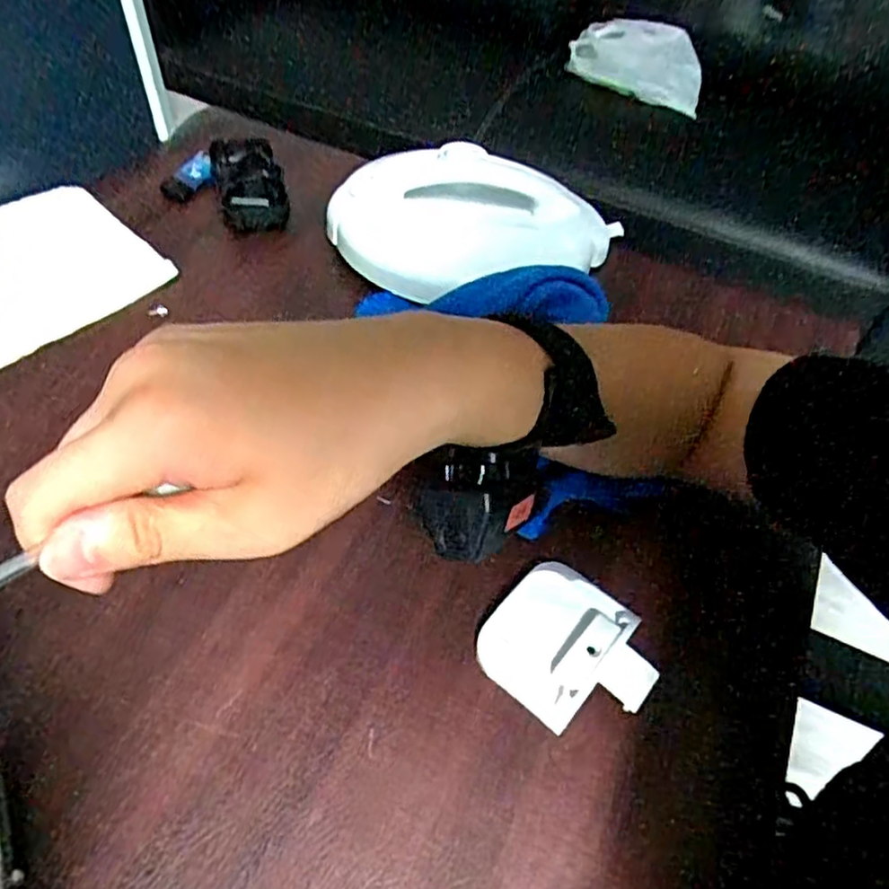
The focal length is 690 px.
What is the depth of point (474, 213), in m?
0.596
